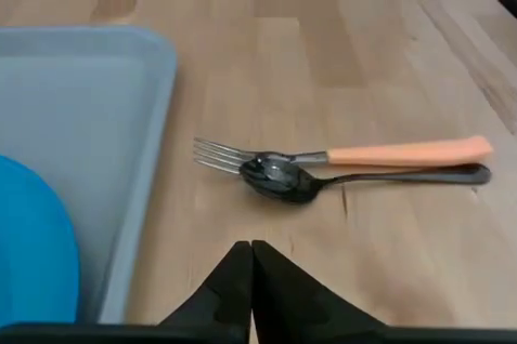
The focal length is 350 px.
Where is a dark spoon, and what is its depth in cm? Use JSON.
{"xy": [275, 177], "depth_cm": 23.4}
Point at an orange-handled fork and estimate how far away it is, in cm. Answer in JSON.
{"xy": [440, 153], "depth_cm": 25.5}
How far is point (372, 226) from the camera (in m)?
0.233
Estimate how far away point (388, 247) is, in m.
0.223
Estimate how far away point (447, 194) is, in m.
0.252
